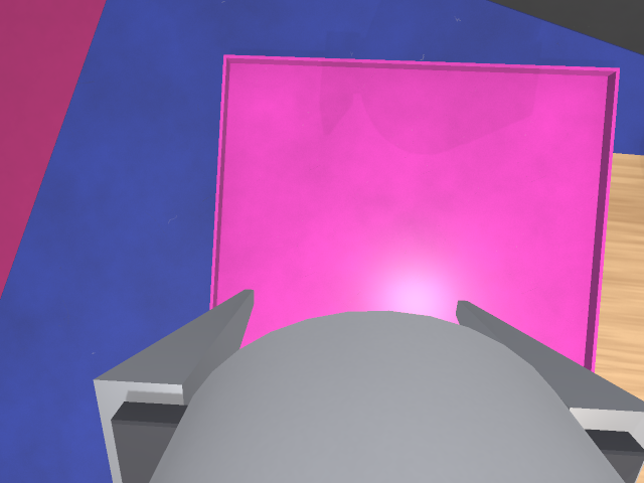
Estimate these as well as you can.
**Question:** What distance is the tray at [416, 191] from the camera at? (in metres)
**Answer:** 0.265 metres.

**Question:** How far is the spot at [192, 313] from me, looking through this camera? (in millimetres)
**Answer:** 281 millimetres.

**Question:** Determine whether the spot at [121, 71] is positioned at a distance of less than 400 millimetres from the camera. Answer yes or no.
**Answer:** Yes.

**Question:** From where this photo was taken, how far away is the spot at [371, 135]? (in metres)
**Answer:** 0.266 metres.

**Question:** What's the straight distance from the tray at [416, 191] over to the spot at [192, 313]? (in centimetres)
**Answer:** 18.3 centimetres.

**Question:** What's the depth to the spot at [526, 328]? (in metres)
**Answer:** 0.262 metres.

